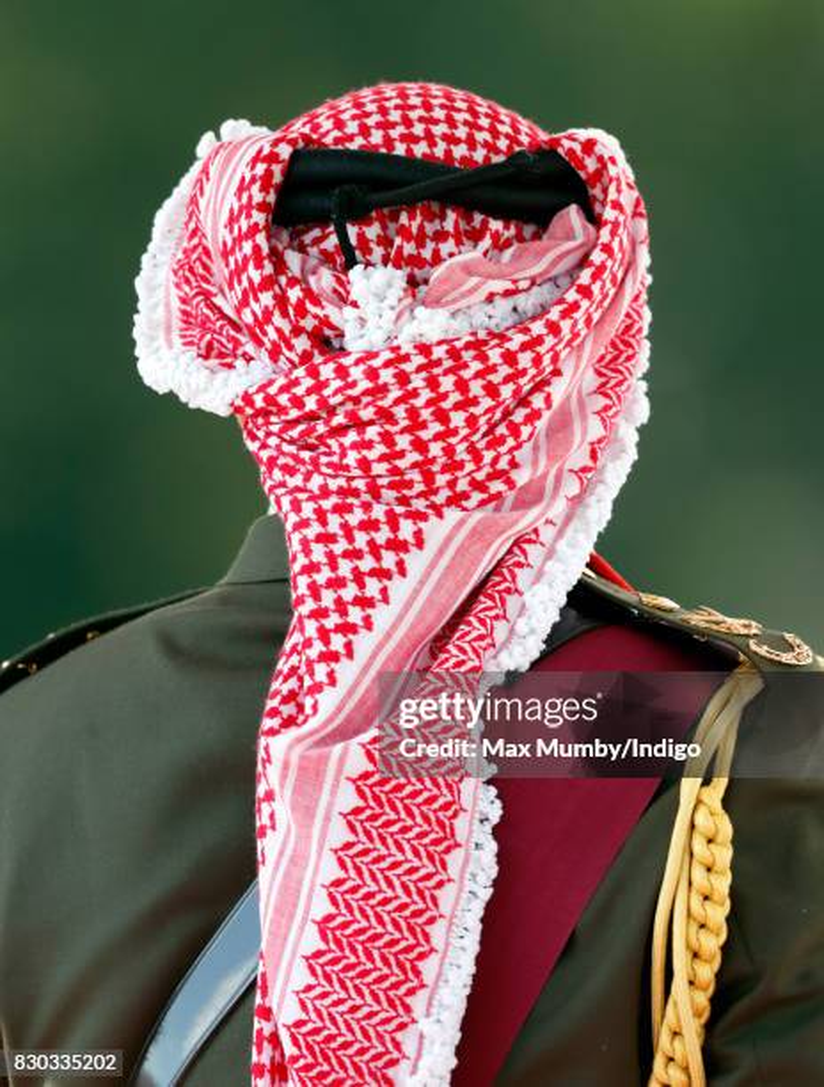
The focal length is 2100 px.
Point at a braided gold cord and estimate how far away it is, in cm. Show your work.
Position in the image: (700, 935)
Opposite edges: (679, 1084), (721, 778)
Size in the image = sqrt((721 - 679)^2 + (1084 - 778)^2) = 309 px
Actual size ≈ 16.2 cm
Depth = focal length * actual size / size in the image = 2100 * 16.2 / 309 = 110.1 cm
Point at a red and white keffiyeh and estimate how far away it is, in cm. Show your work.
Position in the image: (398, 524)
Opposite edges: (363, 1079), (419, 84)
Size in the image = sqrt((419 - 363)^2 + (1079 - 84)^2) = 997 px
Actual size ≈ 53.5 cm
Depth = focal length * actual size / size in the image = 2100 * 53.5 / 997 = 112.7 cm
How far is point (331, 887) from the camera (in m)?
1.092
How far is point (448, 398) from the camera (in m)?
1.104
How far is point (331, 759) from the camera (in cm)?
109.5
